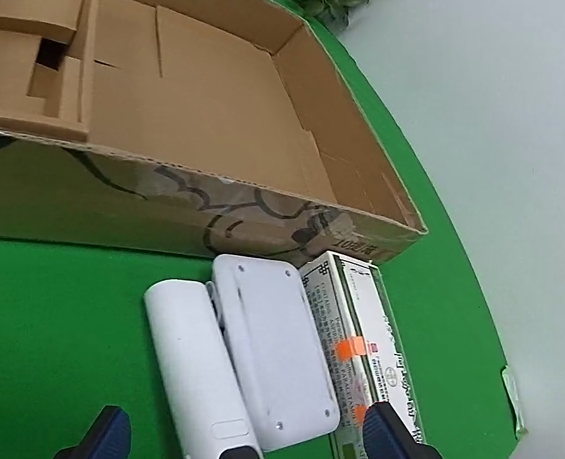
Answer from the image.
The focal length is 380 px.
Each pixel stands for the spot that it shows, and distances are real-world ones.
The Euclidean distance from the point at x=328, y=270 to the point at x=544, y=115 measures 62.3 cm.
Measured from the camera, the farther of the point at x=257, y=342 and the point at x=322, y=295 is the point at x=322, y=295.
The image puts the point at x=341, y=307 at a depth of 23.6 cm.
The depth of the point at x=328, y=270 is 25.2 cm.
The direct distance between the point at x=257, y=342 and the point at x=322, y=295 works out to 7.5 cm.
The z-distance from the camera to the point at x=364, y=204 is 33.9 cm.
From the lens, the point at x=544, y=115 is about 56.9 cm away.
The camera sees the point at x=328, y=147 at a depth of 38.4 cm.
